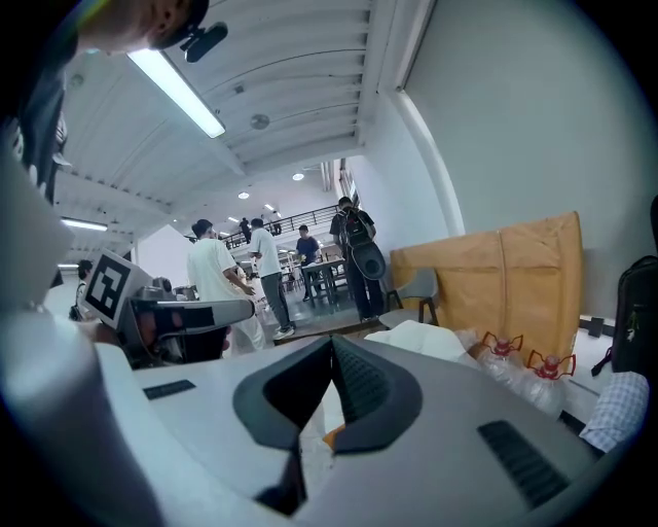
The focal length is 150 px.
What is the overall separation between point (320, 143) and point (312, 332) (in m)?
2.77

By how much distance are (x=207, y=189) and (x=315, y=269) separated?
7.783ft

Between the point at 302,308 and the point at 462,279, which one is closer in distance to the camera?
the point at 462,279

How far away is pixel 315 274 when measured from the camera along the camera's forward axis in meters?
2.88

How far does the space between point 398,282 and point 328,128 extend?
240.9 centimetres

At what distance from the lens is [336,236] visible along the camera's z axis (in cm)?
190.4

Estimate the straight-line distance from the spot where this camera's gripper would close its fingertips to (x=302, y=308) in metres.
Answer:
2.85

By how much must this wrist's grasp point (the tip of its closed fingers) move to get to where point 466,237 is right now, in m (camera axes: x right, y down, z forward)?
(0.877, -0.192, 0.688)

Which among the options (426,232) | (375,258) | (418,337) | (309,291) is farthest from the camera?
(309,291)

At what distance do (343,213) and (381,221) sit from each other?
0.82 metres

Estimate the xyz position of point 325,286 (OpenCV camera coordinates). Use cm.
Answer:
(-8.1, 50.7, 280.1)

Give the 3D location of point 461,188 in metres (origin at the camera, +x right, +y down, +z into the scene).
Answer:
(0.994, -0.531, 0.903)

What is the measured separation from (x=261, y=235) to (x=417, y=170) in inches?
73.93

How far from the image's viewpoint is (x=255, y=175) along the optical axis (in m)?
2.11

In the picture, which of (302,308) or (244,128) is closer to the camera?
(244,128)

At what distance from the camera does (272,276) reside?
1.91 m

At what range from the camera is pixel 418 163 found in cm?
109.0

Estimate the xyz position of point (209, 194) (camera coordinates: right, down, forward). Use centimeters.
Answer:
(-207.6, -111.9, 215.3)

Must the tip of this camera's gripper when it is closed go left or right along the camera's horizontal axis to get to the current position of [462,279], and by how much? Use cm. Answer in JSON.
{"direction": "right", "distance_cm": 93.5}

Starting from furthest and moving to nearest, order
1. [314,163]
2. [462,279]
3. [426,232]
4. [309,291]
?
[309,291], [314,163], [426,232], [462,279]

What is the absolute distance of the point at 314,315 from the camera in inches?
93.52

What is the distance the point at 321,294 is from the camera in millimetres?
2888

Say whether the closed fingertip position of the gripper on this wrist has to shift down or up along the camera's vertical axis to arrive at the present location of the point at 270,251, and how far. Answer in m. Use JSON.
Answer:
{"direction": "up", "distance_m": 0.148}

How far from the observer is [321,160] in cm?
220.5

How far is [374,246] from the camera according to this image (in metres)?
1.72

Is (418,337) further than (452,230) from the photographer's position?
No

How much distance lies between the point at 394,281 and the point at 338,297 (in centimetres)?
114.9
